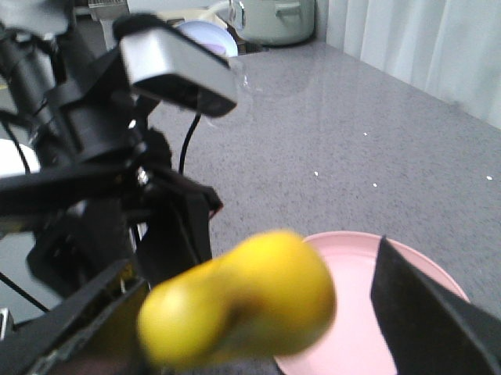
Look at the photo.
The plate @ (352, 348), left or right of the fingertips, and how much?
89 millimeters right
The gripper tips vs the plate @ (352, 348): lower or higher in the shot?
higher
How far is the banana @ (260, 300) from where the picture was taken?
approx. 90 millimeters
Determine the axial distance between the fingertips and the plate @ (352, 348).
approx. 174 millimeters
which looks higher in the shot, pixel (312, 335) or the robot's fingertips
the robot's fingertips
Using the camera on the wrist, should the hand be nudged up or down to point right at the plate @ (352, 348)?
down
